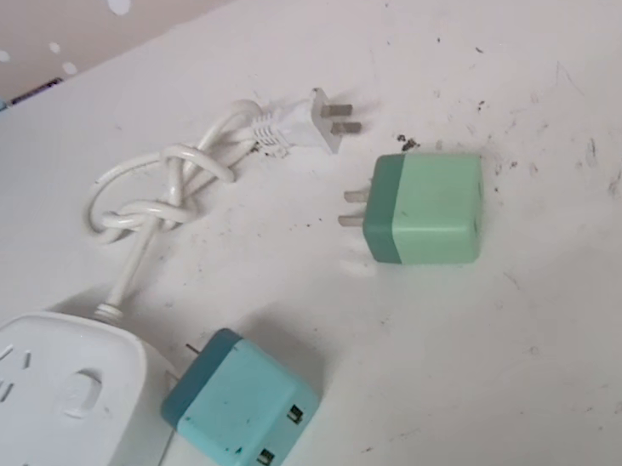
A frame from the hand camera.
(1) To shift a digital zoom from framing the teal-green cube plug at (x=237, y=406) to framing the two-tone green plug cube at (x=425, y=197), which horizontal direction must the view pan in the image, right or left?
Solution: right
(2) From the camera's viewpoint, would 'go right of the two-tone green plug cube at (x=425, y=197)' be a good hint for finding the teal-green cube plug?
Solution: no
(3) If a loop walks image rows from top to bottom, which of the teal-green cube plug or the two-tone green plug cube at (x=425, y=197) does it hit first?
Solution: the two-tone green plug cube
